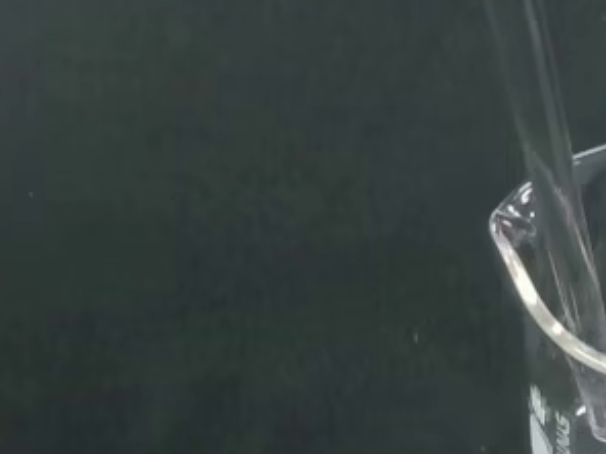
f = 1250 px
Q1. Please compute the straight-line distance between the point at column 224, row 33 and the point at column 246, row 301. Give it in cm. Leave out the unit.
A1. 13.4

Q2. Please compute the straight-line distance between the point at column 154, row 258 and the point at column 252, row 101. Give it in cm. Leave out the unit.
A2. 7.8

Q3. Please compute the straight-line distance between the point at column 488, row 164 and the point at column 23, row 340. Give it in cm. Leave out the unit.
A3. 16.7

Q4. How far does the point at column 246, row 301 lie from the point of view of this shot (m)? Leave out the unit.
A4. 0.407

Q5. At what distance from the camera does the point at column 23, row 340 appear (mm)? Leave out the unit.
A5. 412

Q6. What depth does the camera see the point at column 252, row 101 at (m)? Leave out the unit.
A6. 0.467

